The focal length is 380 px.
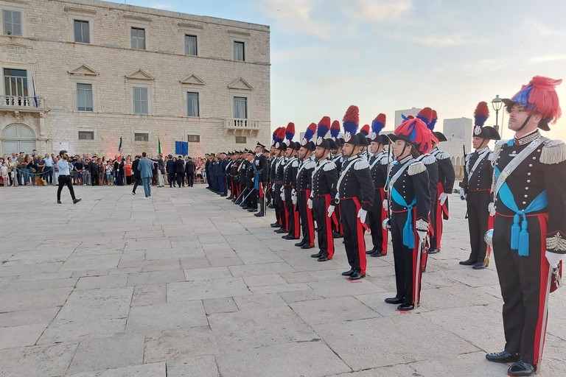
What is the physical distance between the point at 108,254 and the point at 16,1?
87.3 ft

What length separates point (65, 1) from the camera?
2558 centimetres

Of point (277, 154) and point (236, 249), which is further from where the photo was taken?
point (277, 154)

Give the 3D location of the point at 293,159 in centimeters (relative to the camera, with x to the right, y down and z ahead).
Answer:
(21, -57, 750)

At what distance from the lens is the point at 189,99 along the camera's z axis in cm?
2961

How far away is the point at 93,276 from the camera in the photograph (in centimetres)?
504

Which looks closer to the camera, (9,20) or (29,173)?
(29,173)

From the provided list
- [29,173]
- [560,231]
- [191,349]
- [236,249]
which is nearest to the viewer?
[560,231]

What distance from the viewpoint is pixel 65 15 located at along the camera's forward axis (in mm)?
25703

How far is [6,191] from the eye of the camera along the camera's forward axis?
1722cm

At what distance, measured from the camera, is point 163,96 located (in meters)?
28.6

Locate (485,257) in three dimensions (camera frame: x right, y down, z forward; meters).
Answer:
(2.89, 0.99, 5.45)

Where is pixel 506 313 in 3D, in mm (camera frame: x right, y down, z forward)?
(1683, 940, 2865)

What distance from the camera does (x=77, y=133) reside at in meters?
26.3

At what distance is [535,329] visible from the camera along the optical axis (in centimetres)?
264

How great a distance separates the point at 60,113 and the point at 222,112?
11.3 metres

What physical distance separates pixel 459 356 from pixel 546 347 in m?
0.76

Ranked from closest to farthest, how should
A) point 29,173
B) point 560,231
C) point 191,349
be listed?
point 560,231
point 191,349
point 29,173

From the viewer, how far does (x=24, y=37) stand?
24.6 m

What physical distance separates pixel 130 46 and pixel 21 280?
26489mm

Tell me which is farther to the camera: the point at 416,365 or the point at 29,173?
the point at 29,173

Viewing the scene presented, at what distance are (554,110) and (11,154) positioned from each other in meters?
29.0

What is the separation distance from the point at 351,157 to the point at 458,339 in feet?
8.67
